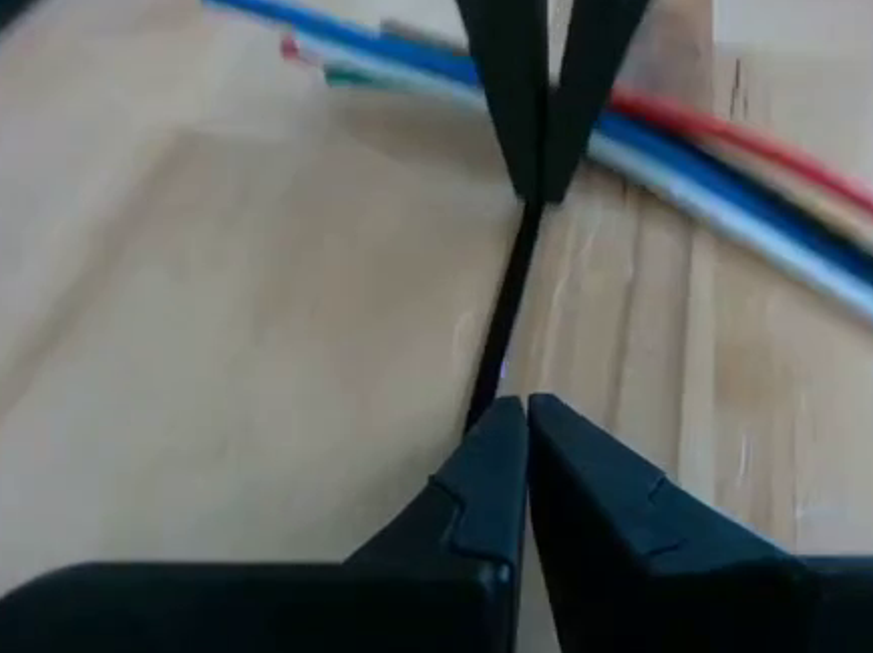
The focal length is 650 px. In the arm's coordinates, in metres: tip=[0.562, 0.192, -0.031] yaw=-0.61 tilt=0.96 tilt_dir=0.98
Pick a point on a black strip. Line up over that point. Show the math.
Black strip: at (532, 222)
Where the gripper would land: (540, 463)
Error right in the image ≈ 0.001 m
Error up in the image ≈ 0.060 m
Image right, in the arm's axes = (cos(yaw), sin(yaw)) = (cos(-0.61), sin(-0.61)) = (0.820, -0.573)
Image up, in the arm's axes = (-sin(yaw), cos(yaw)) = (0.573, 0.820)
Move = error right · image right + error up · image up = 0.001 · (0.820, -0.573) + 0.060 · (0.573, 0.820) = (0.035, 0.049) m
Target = tip + move = (0.562, 0.192) + (0.035, 0.049) = (0.597, 0.241) m
Distance to move = √(0.035² + 0.049²) = 0.060 m
Lined up before moving (within 0.02 m)? 0.060 ≥ 0.02, so no
